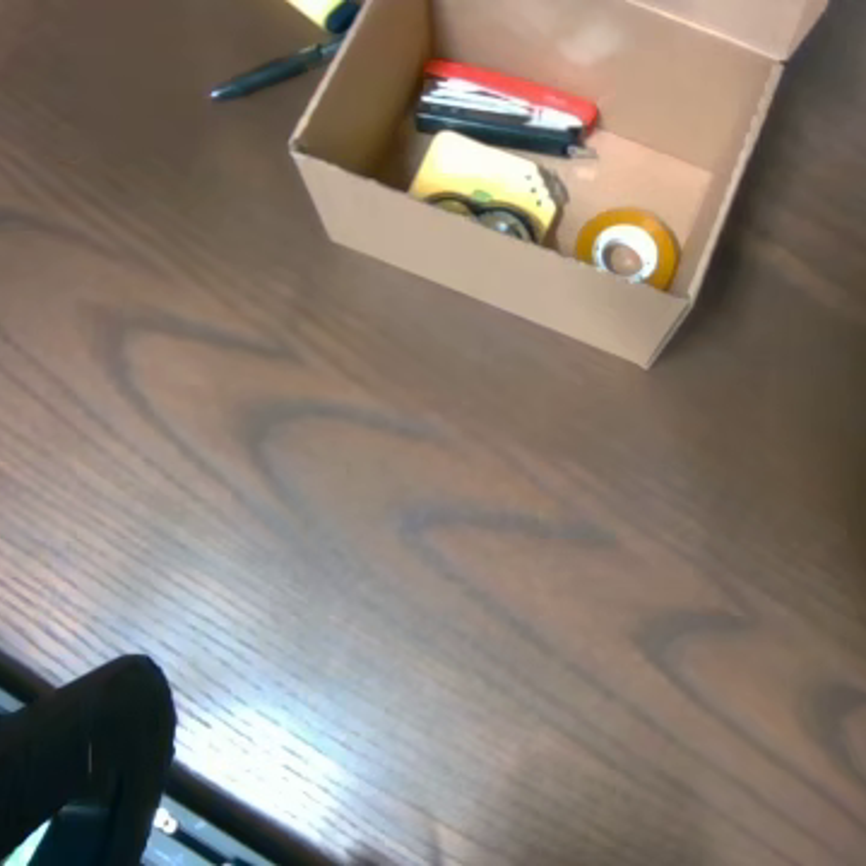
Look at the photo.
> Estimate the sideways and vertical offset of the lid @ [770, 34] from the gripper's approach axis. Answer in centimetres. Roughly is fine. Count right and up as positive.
(11, 9)
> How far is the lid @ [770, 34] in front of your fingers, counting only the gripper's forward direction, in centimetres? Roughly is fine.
34
